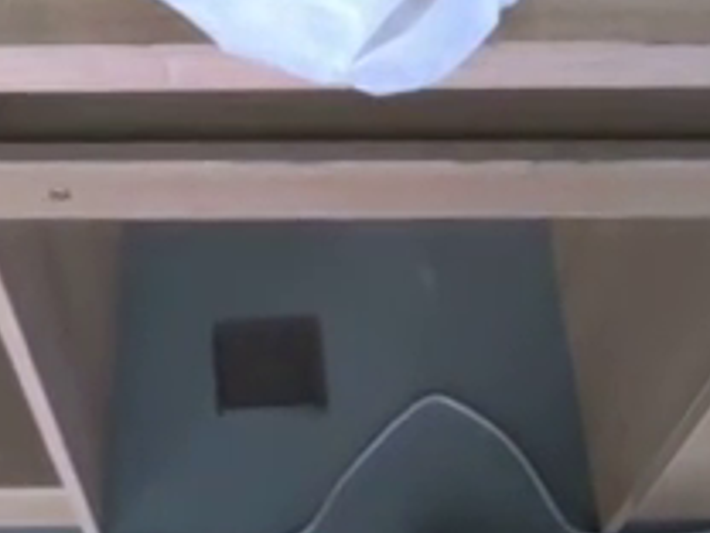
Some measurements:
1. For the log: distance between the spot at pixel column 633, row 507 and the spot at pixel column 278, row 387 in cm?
36.9
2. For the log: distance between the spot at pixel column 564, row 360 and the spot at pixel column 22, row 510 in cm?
58.3
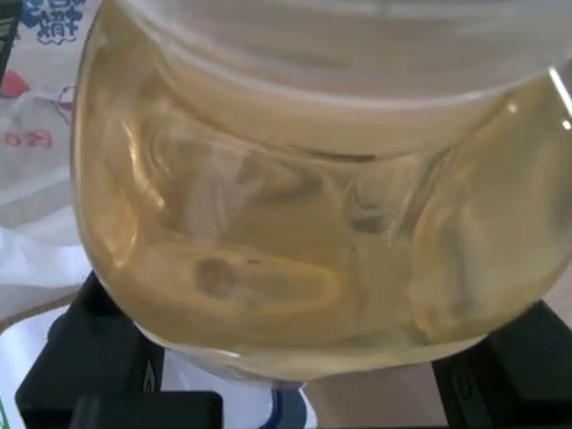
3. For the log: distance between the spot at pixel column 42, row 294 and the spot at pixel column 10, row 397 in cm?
4.6
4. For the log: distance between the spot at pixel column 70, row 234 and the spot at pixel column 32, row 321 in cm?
8.6
